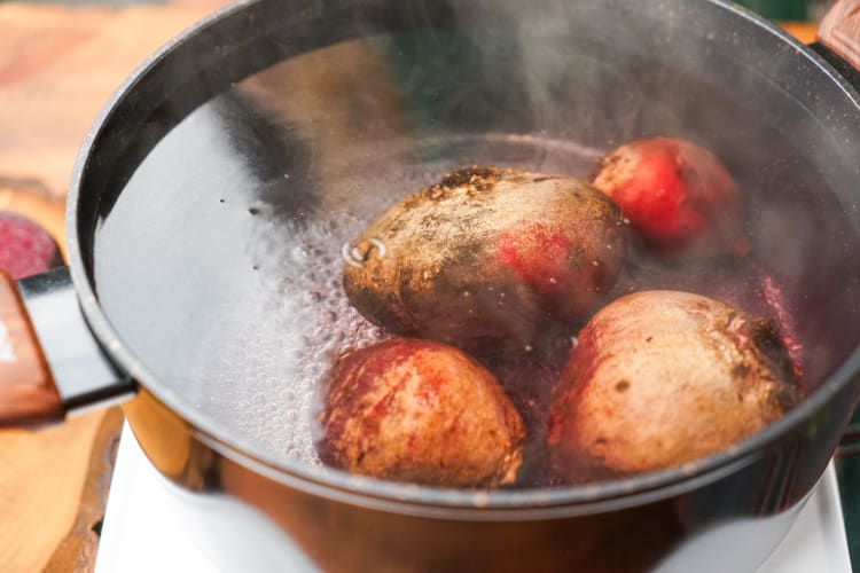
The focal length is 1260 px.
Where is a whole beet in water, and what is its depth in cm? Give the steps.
Position in the image: (486, 259)
Edges: (344, 282), (624, 236)
Span in the image = sqrt((624 - 344)^2 + (282 - 236)^2) = 284 px
Actual span ≈ 9.5 cm
Depth = focal length * actual span / span in the image = 1260 * 9.5 / 284 = 42.1 cm
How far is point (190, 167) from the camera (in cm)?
46.5
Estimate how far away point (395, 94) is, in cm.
53.0
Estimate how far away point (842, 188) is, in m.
0.434
